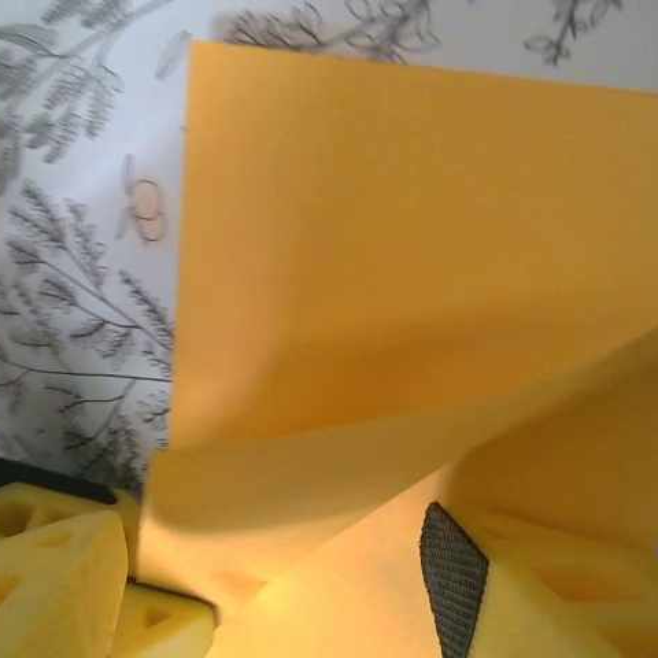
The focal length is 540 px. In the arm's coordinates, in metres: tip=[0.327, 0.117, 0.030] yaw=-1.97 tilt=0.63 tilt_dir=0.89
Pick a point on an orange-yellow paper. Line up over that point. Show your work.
Orange-yellow paper: at (424, 250)
Spot straight below the gripper: (279, 531)
Offset right in the image: about 0.020 m
Offset up in the image: about 0.048 m
Image right, in the arm's axes = (cos(yaw), sin(yaw)) = (cos(-1.97), sin(-1.97)) = (-0.389, -0.921)
Image up, in the arm's axes = (-sin(yaw), cos(yaw)) = (0.921, -0.389)
Move = offset right * image right + offset up * image up = 0.020 * (-0.389, -0.921) + 0.048 * (0.921, -0.389) = (0.036, -0.037) m
Goal = tip + move = (0.327, 0.117) + (0.036, -0.037) = (0.363, 0.080) m
Distance to move = sqrt(0.036^2 + (-0.037)^2) = 0.052 m
Already lined up (within 0.02 m)? 0.052 >= 0.02, so no
